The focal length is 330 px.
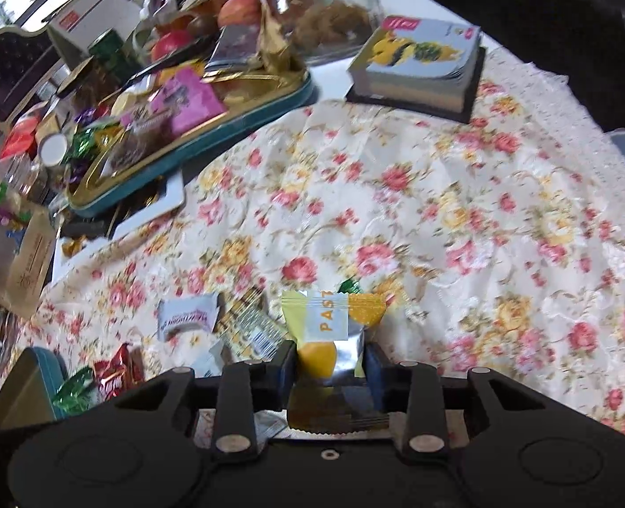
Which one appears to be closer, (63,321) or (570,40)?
(63,321)

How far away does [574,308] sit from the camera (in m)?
0.18

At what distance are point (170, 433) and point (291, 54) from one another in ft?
1.19

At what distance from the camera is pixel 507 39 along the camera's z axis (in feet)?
1.83

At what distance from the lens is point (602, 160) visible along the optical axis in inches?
8.34

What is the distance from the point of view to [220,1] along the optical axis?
0.51 meters

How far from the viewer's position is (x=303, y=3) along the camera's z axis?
0.30 m

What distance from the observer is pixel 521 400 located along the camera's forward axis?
6.5 cm

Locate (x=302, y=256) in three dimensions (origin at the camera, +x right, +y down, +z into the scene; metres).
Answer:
(-0.008, 0.002, 0.259)

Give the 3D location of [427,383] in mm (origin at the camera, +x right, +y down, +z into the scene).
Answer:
(30, 34, 78)

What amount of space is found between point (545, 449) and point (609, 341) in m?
0.21

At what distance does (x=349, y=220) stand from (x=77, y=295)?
0.32 metres

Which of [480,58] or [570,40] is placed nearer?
[480,58]

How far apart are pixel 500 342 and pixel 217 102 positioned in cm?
33.2

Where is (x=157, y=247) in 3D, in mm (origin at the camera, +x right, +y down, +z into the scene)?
(-157, -8, 310)

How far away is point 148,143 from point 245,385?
0.912 ft

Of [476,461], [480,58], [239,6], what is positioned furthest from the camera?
[239,6]

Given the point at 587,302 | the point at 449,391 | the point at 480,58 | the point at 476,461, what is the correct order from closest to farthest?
the point at 476,461 → the point at 449,391 → the point at 587,302 → the point at 480,58

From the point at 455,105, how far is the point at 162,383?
312 mm

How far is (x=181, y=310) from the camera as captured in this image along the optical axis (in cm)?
25.7

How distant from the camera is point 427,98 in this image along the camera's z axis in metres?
0.28

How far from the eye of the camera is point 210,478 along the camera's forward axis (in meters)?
0.04

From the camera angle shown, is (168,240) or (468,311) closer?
(468,311)
